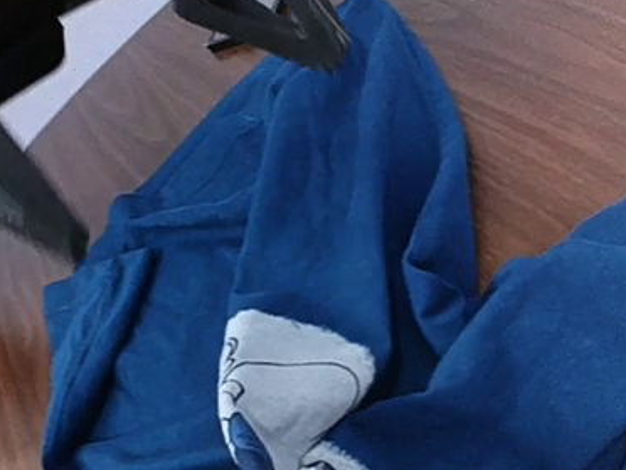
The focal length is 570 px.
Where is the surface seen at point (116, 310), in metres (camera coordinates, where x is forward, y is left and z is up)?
(0.333, 0.120, -0.046)

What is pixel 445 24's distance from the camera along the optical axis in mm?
352

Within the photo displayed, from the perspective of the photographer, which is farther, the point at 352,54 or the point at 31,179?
the point at 352,54

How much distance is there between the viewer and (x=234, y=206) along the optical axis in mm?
327

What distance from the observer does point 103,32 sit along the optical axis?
62.1 cm

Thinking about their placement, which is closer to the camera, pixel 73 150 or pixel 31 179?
pixel 31 179

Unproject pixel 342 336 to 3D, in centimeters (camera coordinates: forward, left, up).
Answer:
(21.9, -1.1, -3.9)

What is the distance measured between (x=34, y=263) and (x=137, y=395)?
0.214m

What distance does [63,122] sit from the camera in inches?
23.36

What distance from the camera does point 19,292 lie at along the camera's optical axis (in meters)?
0.441

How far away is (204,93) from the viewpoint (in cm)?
45.4

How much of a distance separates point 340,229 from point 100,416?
182 mm

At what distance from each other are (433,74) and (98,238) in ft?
0.877

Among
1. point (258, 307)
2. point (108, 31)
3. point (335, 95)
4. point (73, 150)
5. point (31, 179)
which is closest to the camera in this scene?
point (31, 179)

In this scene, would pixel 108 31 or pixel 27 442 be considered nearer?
pixel 27 442

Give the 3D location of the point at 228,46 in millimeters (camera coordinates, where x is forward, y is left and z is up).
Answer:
(477, 74, 164)

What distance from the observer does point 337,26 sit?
0.156 m

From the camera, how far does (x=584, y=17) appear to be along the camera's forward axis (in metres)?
0.296

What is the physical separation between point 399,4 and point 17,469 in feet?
1.383

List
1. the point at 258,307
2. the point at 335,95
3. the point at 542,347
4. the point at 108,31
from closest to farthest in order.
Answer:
the point at 542,347 → the point at 258,307 → the point at 335,95 → the point at 108,31

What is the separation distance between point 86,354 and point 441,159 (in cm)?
23.0

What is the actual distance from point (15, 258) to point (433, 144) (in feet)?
1.280

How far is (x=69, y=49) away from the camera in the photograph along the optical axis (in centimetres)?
60.7
